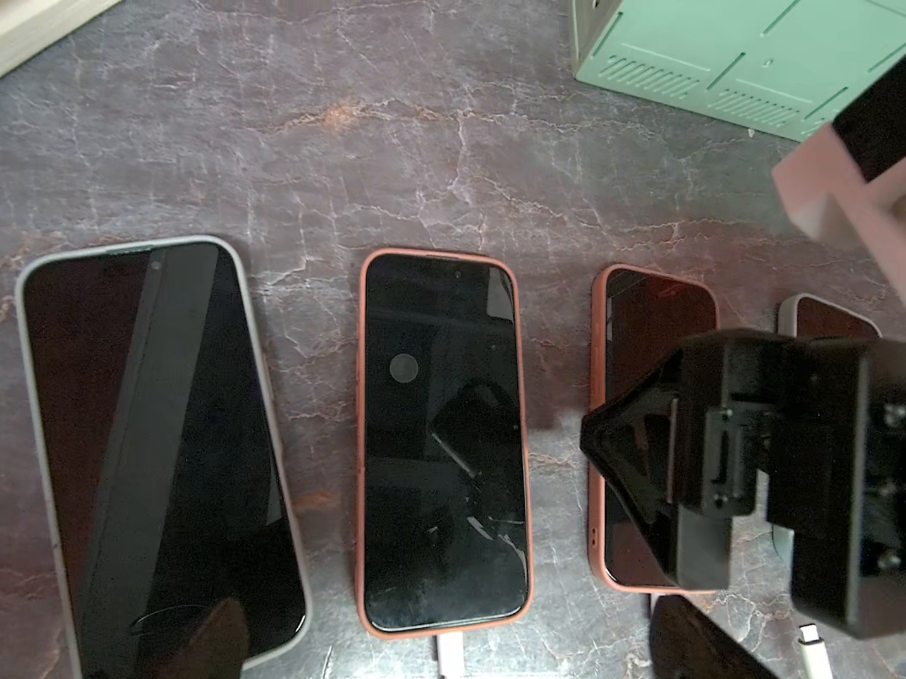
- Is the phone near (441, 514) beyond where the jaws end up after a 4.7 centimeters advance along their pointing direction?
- Yes.
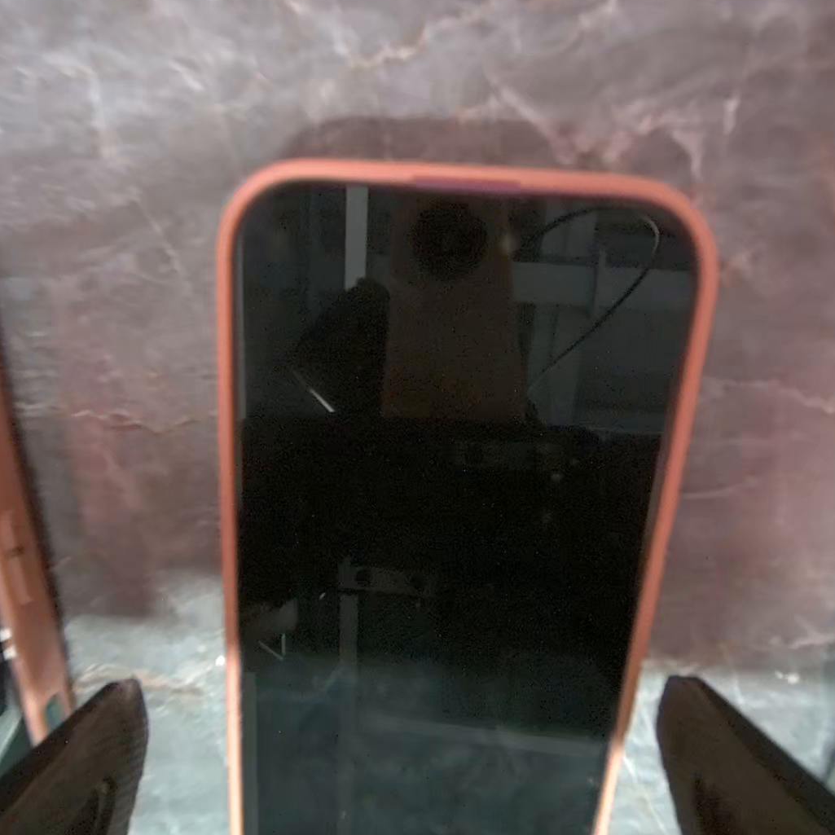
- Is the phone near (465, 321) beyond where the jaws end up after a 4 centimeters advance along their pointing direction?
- No.
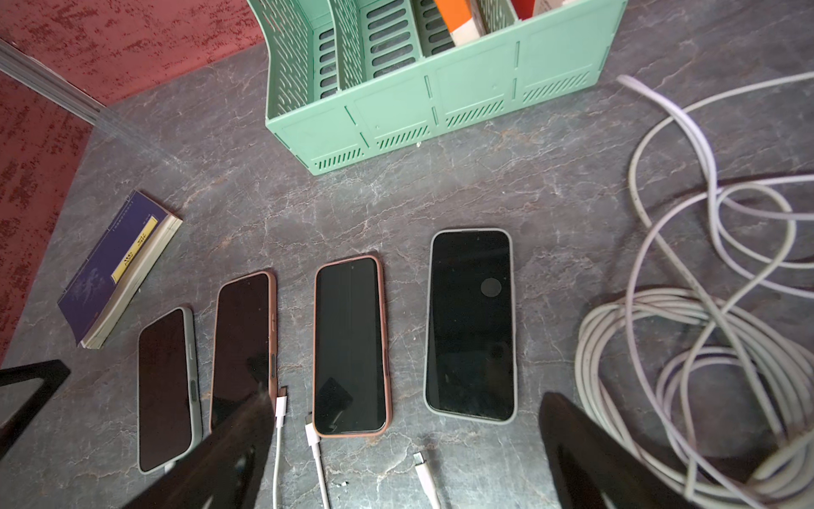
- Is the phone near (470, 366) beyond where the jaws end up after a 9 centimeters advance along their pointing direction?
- Yes.
